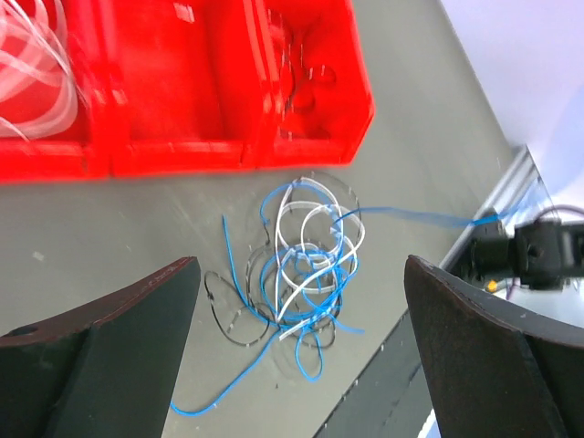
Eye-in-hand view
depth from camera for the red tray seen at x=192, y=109 13.1in from the camera.
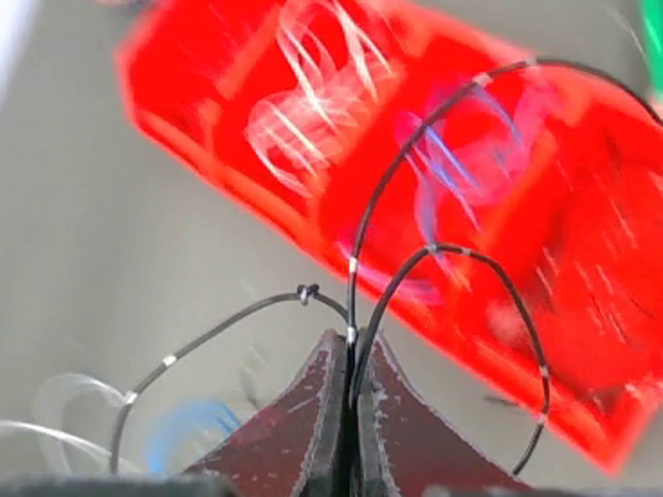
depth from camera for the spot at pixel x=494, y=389 17.7in from the camera.
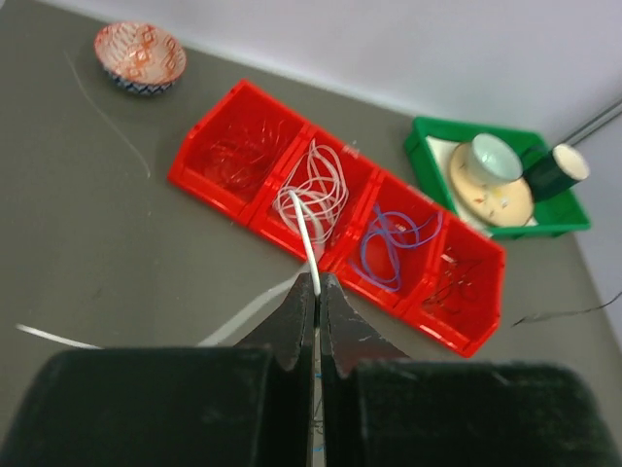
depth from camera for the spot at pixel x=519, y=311 26.0in from the camera.
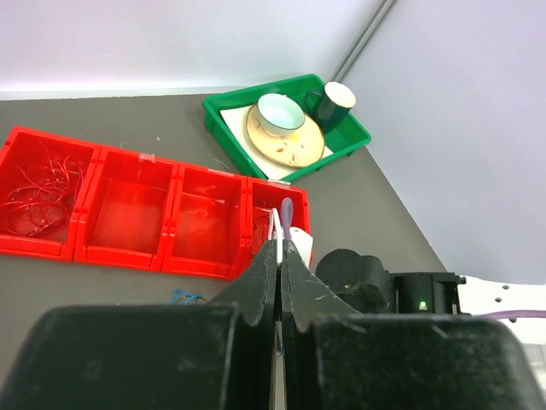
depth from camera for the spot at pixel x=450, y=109 30.2in from the camera.
